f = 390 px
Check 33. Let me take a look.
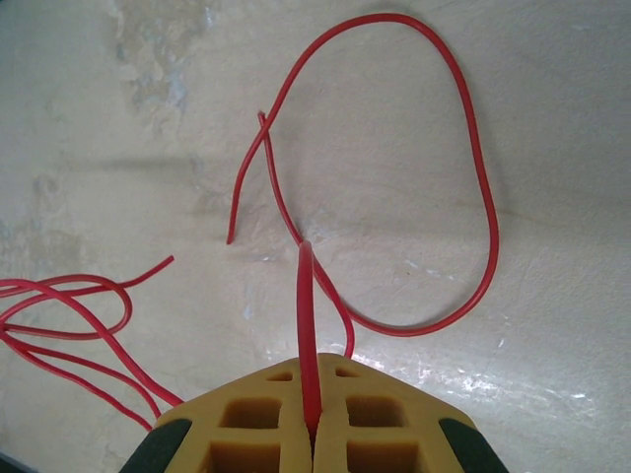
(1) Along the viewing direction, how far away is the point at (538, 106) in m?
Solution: 0.144 m
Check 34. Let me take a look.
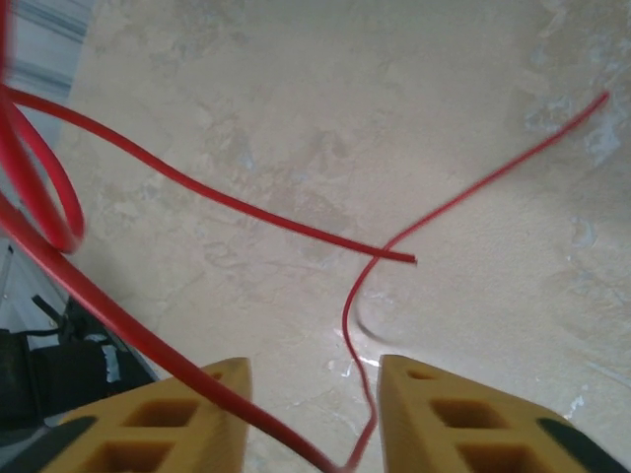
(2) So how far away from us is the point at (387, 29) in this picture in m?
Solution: 0.240 m
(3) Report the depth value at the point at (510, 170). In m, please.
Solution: 0.197 m
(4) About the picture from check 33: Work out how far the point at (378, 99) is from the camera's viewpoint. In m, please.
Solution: 0.171 m
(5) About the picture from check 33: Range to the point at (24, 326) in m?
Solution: 0.297 m
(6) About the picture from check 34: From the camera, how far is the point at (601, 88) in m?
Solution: 0.177 m
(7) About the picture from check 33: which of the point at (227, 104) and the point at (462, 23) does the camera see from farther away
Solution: The point at (227, 104)
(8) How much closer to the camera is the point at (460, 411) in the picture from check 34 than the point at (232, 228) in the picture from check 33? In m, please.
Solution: 0.140 m
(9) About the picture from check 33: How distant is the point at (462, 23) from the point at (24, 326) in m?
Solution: 0.353 m
